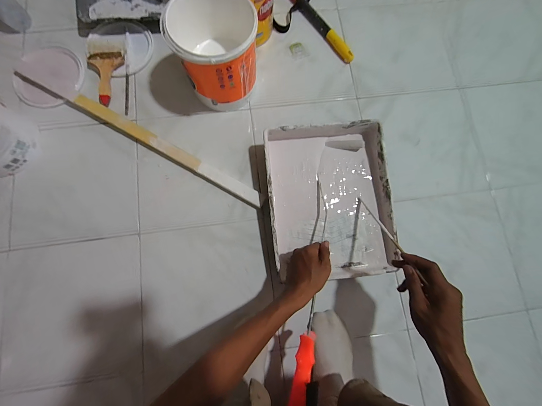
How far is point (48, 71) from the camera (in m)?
0.615
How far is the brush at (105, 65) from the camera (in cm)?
61.8
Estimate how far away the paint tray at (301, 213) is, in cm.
54.4
